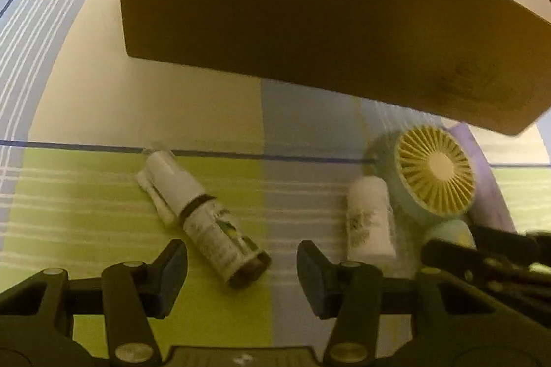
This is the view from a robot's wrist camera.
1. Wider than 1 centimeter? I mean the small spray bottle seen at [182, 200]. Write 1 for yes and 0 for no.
1
